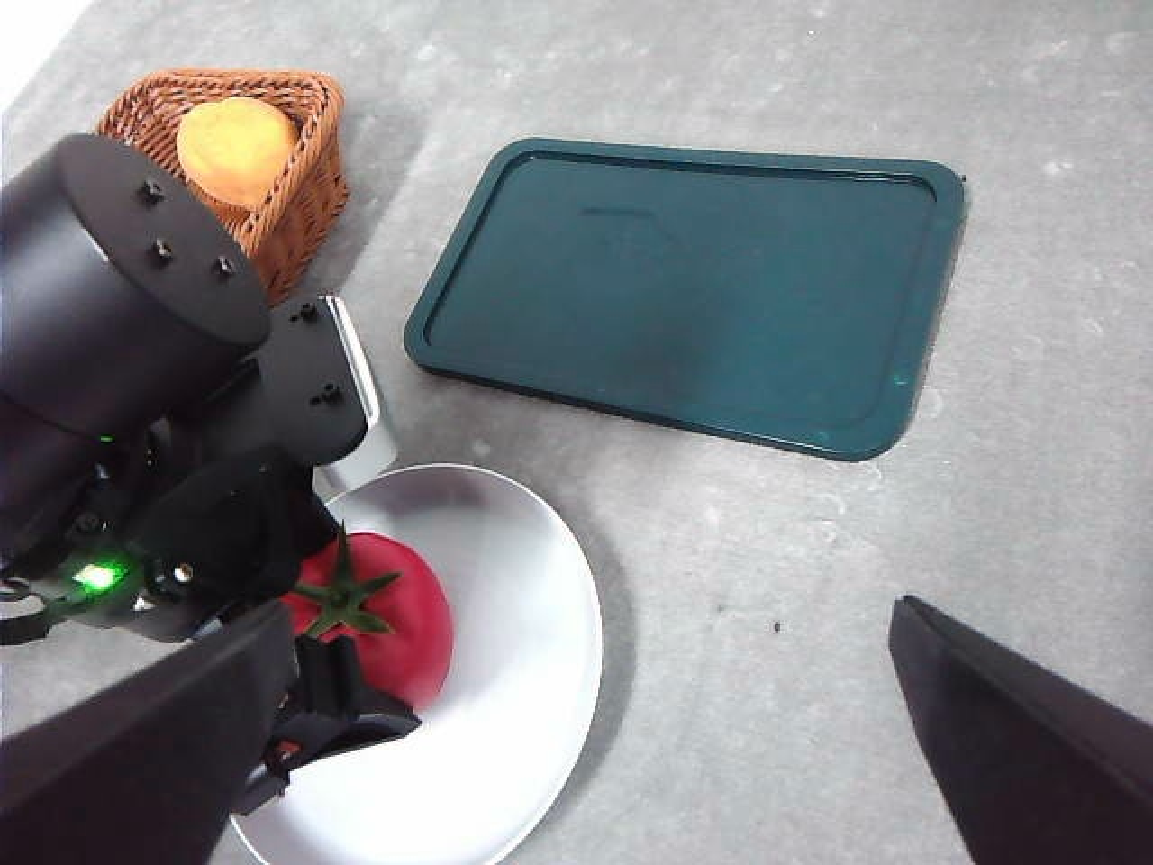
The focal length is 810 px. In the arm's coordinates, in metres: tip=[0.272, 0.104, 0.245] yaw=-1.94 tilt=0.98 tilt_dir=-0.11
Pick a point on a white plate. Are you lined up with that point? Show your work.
White plate: pixel (454, 793)
Spot straight below the gripper: (795, 817)
Gap right in the picture ~ -0.133 m
Gap up in the picture ~ 0.012 m
Picture right, in the arm's axes = (cos(yaw), sin(yaw)) = (cos(-1.94), sin(-1.94)) = (-0.361, -0.933)
Picture up, in the arm's axes = (-sin(yaw), cos(yaw)) = (0.933, -0.361)
Move = gap right * picture right + gap up * picture up = -0.133 * (-0.361, -0.933) + 0.012 * (0.933, -0.361) = (0.059, 0.120) m
Target = tip + move = (0.272, 0.104) + (0.059, 0.120) = (0.331, 0.224) m
Distance to move = sqrt(0.059**2 + 0.120**2) = 0.134 m
Lined up (within 0.02 m)? 0.134 >= 0.02, so no
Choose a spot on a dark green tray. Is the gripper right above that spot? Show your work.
Dark green tray: pixel (743, 296)
Spot straight below the gripper: (795, 817)
Gap right in the picture ~ 0.006 m, after correcting for the viewing angle (in raw pixels, the point is left of the landing spot)
Gap up in the picture ~ 0.229 m
Picture right, in the arm's axes = (cos(yaw), sin(yaw)) = (cos(-1.94), sin(-1.94)) = (-0.361, -0.933)
Picture up, in the arm's axes = (-sin(yaw), cos(yaw)) = (0.933, -0.361)
Move = gap right * picture right + gap up * picture up = 0.006 * (-0.361, -0.933) + 0.229 * (0.933, -0.361) = (0.211, -0.088) m
Target = tip + move = (0.272, 0.104) + (0.211, -0.088) = (0.483, 0.016) m
Distance to move = sqrt(0.211**2 + (-0.088)**2) = 0.229 m
Lined up (within 0.02 m)? 0.229 >= 0.02, so no
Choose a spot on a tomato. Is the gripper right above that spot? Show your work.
Tomato: pixel (366, 590)
Spot straight below the gripper: (795, 817)
Gap right in the picture ~ -0.138 m
Gap up in the picture ~ 0.071 m
Picture right, in the arm's axes = (cos(yaw), sin(yaw)) = (cos(-1.94), sin(-1.94)) = (-0.361, -0.933)
Picture up, in the arm's axes = (-sin(yaw), cos(yaw)) = (0.933, -0.361)
Move = gap right * picture right + gap up * picture up = -0.138 * (-0.361, -0.933) + 0.071 * (0.933, -0.361) = (0.116, 0.103) m
Target = tip + move = (0.272, 0.104) + (0.116, 0.103) = (0.388, 0.207) m
Distance to move = sqrt(0.116**2 + 0.103**2) = 0.155 m
Lined up (within 0.02 m)? 0.155 >= 0.02, so no
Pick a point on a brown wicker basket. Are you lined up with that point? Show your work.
Brown wicker basket: pixel (281, 233)
Spot straight below the gripper: (795, 817)
Gap right in the picture ~ -0.244 m
Gap up in the picture ~ 0.304 m
Picture right, in the arm's axes = (cos(yaw), sin(yaw)) = (cos(-1.94), sin(-1.94)) = (-0.361, -0.933)
Picture up, in the arm's axes = (-sin(yaw), cos(yaw)) = (0.933, -0.361)
Move = gap right * picture right + gap up * picture up = -0.244 * (-0.361, -0.933) + 0.304 * (0.933, -0.361) = (0.372, 0.118) m
Target = tip + move = (0.272, 0.104) + (0.372, 0.118) = (0.644, 0.222) m
Distance to move = sqrt(0.372**2 + 0.118**2) = 0.390 m
Lined up (within 0.02 m)? 0.390 >= 0.02, so no
